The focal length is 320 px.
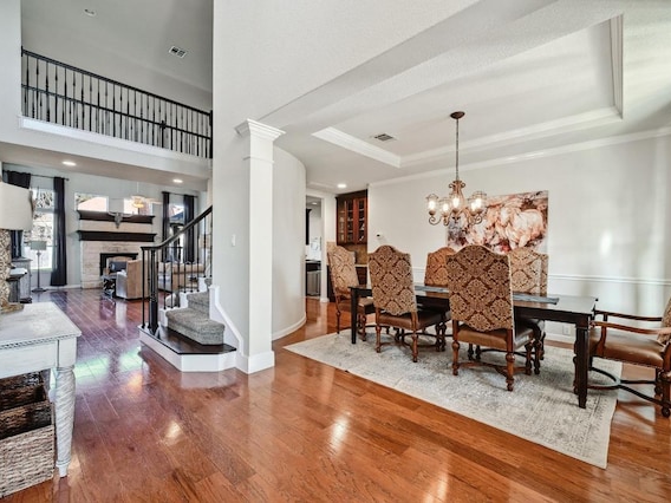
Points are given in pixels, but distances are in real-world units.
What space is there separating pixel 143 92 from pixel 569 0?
6.09 metres

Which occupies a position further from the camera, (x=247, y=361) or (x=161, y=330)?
(x=161, y=330)

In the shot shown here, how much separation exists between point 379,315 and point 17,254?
916cm

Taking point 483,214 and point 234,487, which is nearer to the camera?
point 234,487

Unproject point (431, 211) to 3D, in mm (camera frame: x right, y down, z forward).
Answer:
(1184, -486, 3920)

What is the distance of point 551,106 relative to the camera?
3.46 meters

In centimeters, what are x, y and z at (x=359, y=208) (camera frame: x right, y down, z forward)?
(54, -96, 708)

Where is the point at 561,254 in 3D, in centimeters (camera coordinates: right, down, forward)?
(313, 4, 441)

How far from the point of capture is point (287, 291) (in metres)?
4.57

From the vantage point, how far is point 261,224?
10.4 feet

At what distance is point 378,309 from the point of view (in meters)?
3.68

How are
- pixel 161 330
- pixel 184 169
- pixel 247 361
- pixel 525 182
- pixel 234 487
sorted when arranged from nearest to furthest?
1. pixel 234 487
2. pixel 247 361
3. pixel 161 330
4. pixel 525 182
5. pixel 184 169

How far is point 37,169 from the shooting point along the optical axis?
8.22m

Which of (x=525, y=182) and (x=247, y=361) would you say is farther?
(x=525, y=182)

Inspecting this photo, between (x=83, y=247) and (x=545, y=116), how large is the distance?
1098 cm

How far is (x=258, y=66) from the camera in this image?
118 inches

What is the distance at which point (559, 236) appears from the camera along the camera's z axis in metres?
4.42

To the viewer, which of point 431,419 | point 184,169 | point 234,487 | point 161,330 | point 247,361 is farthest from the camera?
point 184,169

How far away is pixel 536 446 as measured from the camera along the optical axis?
1952 millimetres

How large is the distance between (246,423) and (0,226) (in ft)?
5.94

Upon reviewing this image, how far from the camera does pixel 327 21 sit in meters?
2.31

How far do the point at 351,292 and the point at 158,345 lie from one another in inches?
90.5

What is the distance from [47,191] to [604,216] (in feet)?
39.4
